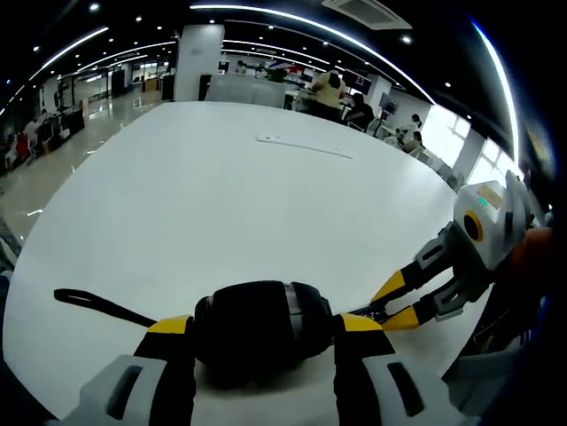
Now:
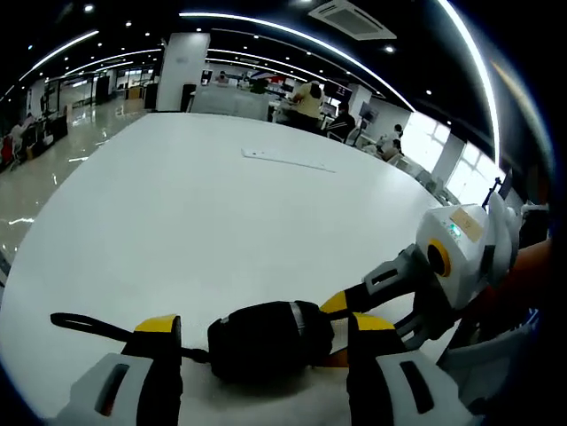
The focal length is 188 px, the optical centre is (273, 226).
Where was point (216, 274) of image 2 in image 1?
[219, 256]
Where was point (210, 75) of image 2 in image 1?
[227, 66]
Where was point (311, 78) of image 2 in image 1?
[330, 68]
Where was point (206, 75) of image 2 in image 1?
[223, 66]
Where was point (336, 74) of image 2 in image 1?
[354, 65]
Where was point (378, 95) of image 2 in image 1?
[398, 86]
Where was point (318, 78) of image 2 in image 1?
[337, 68]
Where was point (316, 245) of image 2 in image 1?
[329, 230]
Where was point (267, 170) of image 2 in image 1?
[282, 155]
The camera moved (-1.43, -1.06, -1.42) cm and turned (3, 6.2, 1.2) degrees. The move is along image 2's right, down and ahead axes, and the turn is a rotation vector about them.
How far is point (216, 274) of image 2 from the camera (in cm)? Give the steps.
Match in image 1: (219, 256)
Lens distortion: small
Corrected for the turn = (219, 256) rotated by (-3, -6.2, -1.2) degrees = (196, 269)
Shift in x = 196 - 216 = -20 px
Pixels from centre = 196 - 273 = -77 px
Depth = (focal length * move right - pixels from centre * move ahead) / shift = (188 * (-1.43) - (-77) * (-1.42)) / (-20) = (-268.84 - 109.34) / (-20) = -378.18 / (-20) = 18.9 cm
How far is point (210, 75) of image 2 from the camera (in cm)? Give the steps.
Match in image 1: (227, 66)
Lens distortion: too large to triangulate
Estimated depth: about 428.5 cm
